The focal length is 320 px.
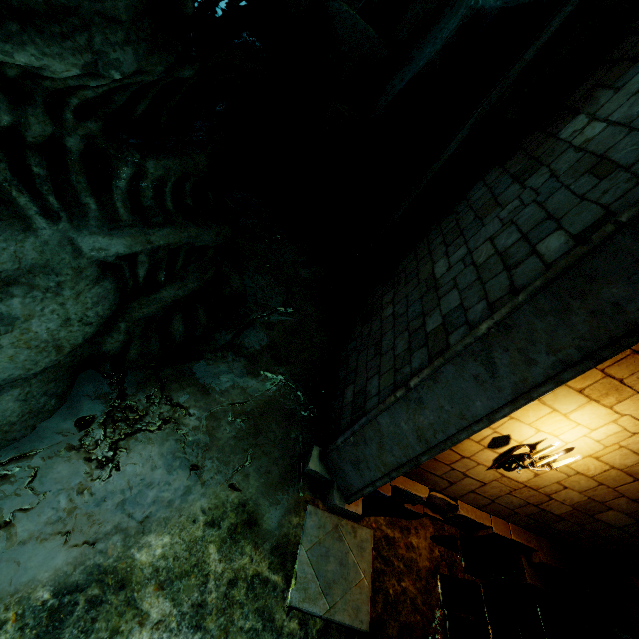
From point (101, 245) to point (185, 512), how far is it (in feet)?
10.4

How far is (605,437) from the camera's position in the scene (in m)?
3.86

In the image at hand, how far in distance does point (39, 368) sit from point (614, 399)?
6.19m

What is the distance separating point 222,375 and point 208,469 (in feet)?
4.88

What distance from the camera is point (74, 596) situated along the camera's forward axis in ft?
9.85

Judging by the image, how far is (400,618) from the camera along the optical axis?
4.21 metres

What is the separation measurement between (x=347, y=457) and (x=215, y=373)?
2471 millimetres

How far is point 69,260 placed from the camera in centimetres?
317

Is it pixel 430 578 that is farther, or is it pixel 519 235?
pixel 430 578

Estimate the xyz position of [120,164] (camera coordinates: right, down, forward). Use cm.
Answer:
(-192, -149, 308)

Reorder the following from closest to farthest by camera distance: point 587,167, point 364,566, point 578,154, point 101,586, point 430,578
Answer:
point 101,586, point 587,167, point 578,154, point 364,566, point 430,578

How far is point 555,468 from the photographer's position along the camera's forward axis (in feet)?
12.9

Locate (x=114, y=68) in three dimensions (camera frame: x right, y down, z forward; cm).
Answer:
(-132, -162, 206)

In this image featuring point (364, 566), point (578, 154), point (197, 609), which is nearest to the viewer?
point (197, 609)

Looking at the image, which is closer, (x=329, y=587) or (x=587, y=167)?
(x=587, y=167)

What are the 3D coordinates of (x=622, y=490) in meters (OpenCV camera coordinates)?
(4.16, 2.35, 4.39)

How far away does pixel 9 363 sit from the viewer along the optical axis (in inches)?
124

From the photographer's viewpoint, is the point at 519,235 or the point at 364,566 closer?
the point at 519,235

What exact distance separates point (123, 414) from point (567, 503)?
21.2ft

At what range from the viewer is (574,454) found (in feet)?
13.5

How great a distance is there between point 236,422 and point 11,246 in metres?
3.31

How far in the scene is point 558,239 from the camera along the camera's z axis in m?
3.41

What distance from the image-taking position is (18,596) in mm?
2857
